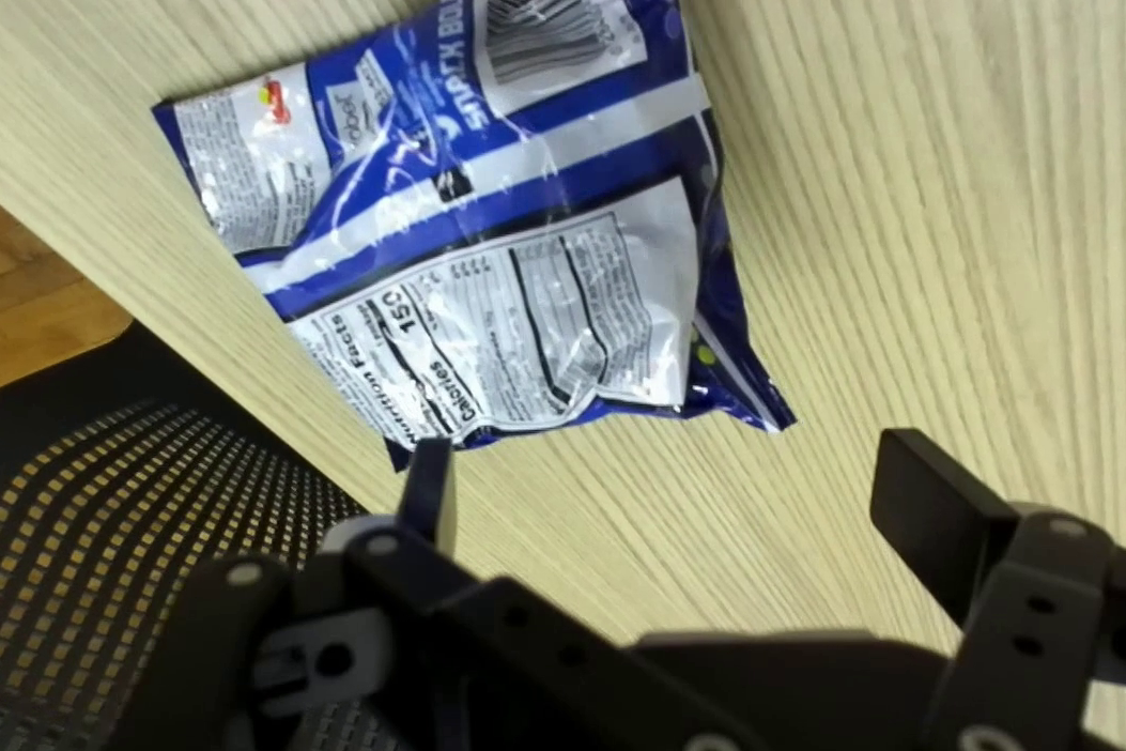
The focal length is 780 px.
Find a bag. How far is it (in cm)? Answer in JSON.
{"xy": [456, 178], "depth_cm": 17.6}
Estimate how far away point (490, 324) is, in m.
0.191
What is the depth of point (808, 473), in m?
0.304
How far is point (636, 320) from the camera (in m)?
0.171
